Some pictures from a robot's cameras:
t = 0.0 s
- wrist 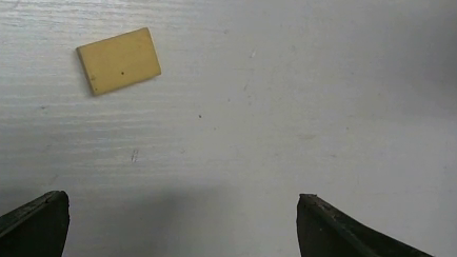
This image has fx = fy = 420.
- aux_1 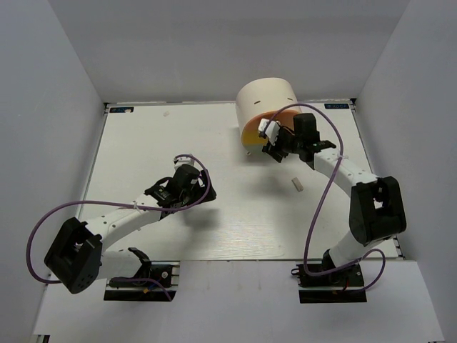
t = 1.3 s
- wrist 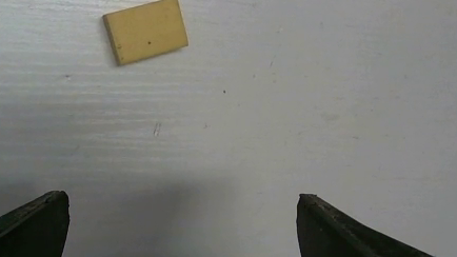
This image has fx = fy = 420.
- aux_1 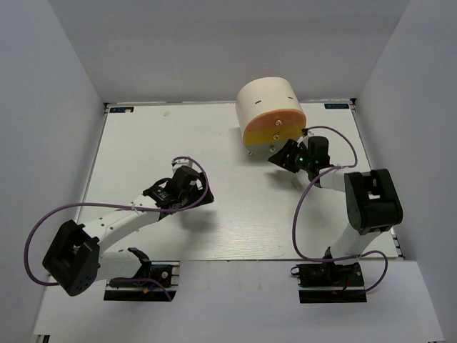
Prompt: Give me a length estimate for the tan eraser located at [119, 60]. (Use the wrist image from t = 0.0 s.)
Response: around 33 mm

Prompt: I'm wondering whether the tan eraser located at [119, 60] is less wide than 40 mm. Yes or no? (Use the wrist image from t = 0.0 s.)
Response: yes

